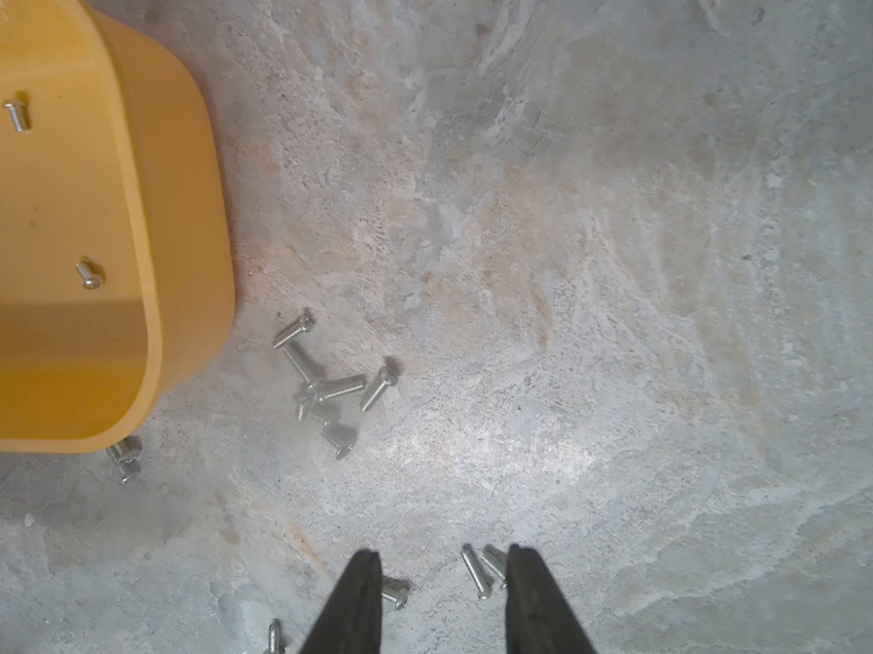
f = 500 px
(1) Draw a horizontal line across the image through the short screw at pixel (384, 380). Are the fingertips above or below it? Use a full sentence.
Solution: In the image, the fingertips are below the short screw at pixel (384, 380).
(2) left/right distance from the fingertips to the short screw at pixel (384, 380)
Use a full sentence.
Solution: The lateral offset of the short screw at pixel (384, 380) from the gripper fingertips is 29 mm to the left.
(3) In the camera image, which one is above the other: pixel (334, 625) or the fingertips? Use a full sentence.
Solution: In the camera image, the fingertips are above pixel (334, 625).
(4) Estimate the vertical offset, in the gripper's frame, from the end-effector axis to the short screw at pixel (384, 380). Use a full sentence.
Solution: The gripper's vertical error to the short screw at pixel (384, 380), expressed in its own frame, is 47 mm down.
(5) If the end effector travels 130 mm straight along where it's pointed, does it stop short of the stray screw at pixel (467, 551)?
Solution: No.
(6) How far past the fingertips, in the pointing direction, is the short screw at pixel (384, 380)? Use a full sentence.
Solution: Only counting the approach direction, the short screw at pixel (384, 380) is forward of the fingertip plane by 120 mm.
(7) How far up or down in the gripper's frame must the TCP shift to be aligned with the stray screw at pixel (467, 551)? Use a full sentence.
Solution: The up/down offset of the stray screw at pixel (467, 551) from the tool axis, in the end effector's frame, is 123 mm down.
